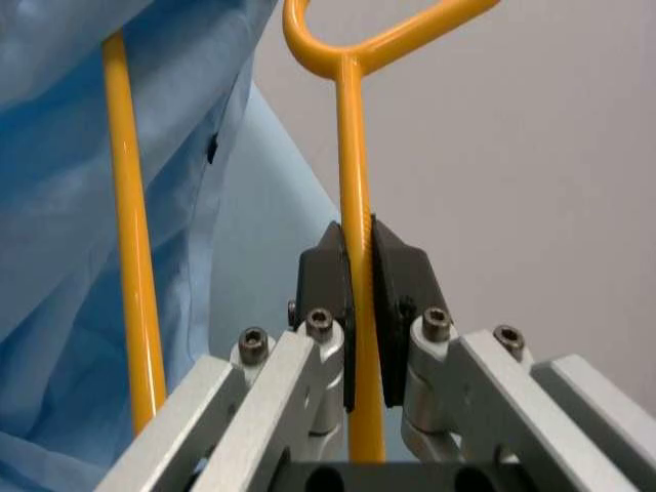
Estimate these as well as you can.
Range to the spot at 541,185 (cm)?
50.2 cm.
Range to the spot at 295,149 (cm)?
59.6 cm.
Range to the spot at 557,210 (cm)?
49.5 cm.
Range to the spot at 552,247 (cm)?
49.5 cm.
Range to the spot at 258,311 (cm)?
51.8 cm.
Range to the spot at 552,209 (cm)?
49.6 cm.
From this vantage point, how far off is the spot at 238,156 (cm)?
55.0 cm.
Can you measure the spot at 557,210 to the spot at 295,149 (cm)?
42.4 cm.
